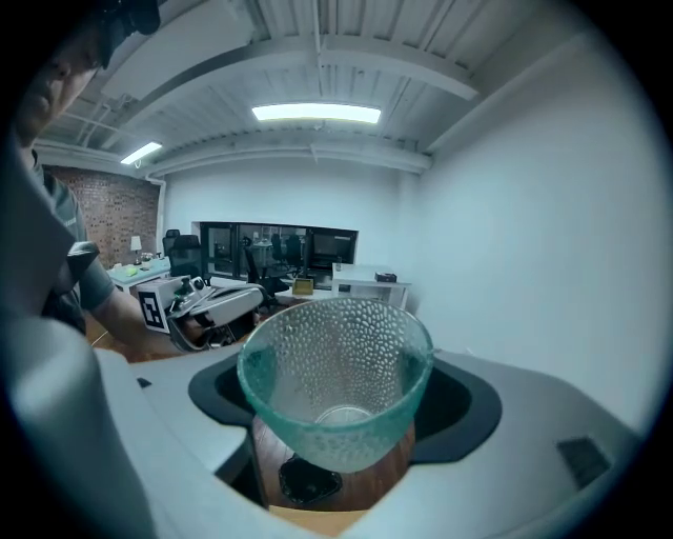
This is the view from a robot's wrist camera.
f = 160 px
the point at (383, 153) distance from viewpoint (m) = 1.68
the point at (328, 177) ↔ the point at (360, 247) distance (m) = 1.29
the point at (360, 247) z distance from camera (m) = 2.65
